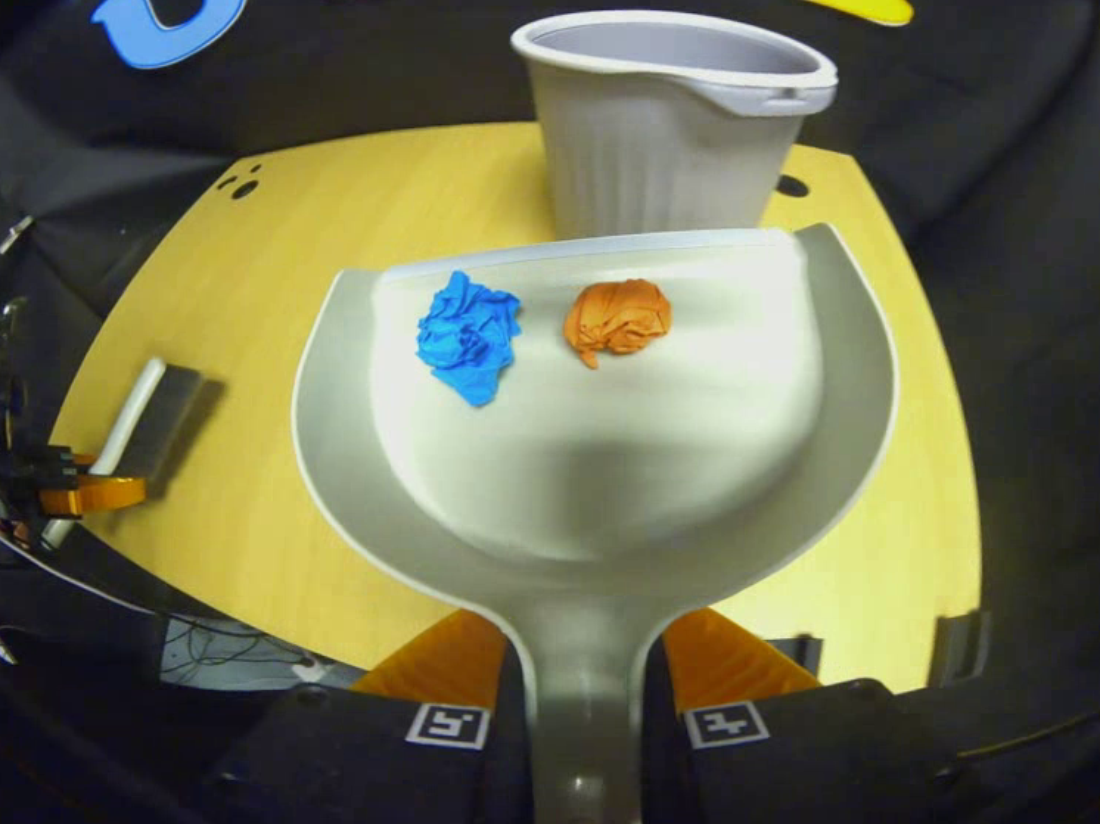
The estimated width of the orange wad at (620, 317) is 3.8 cm.
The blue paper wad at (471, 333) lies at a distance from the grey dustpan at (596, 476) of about 7.1 cm.
